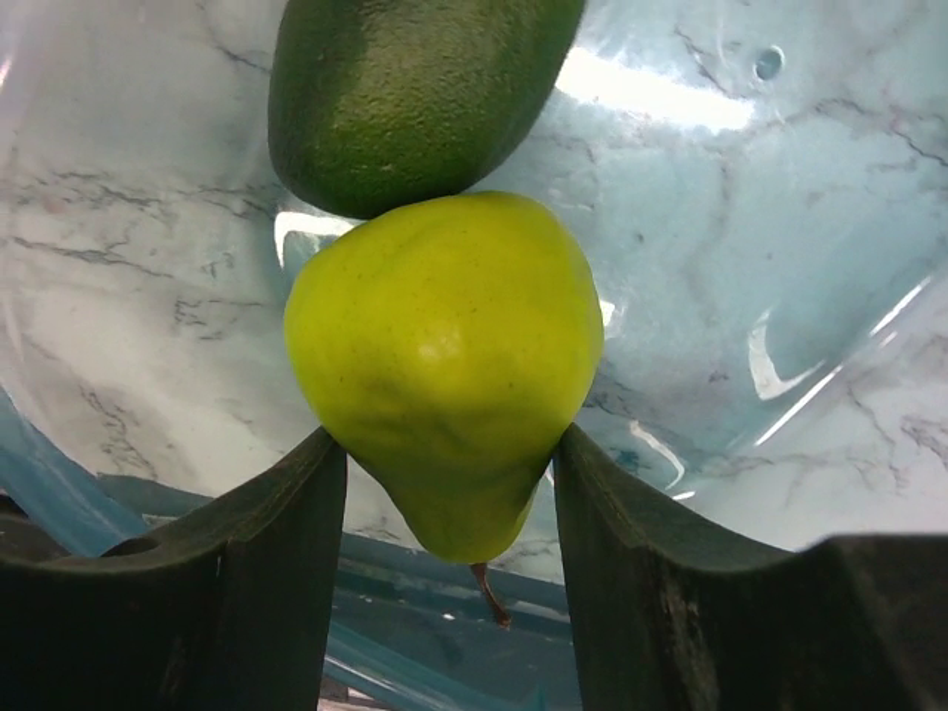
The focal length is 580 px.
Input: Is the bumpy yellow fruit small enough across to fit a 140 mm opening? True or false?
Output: True
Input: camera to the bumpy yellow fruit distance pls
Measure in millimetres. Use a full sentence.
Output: The image puts the bumpy yellow fruit at a depth of 103 mm.
